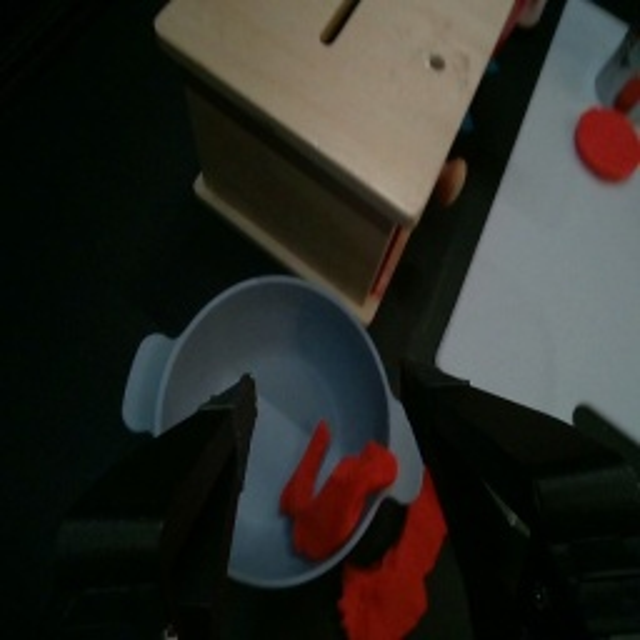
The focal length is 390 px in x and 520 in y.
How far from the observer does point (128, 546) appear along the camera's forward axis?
0.069 meters

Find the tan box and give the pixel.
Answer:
[351,113]

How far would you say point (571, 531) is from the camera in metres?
0.071

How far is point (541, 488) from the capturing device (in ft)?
0.236

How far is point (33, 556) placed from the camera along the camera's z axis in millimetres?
216

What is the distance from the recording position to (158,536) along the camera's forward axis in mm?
69

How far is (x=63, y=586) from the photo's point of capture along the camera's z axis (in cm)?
6.9

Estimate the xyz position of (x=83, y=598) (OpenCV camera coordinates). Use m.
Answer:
(-0.042, 0.037, 0.068)

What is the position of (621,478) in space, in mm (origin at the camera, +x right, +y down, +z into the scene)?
(56, 22, 73)

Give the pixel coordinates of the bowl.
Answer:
(263, 376)

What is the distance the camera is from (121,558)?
0.069 metres

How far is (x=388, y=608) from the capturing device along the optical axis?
0.215 m
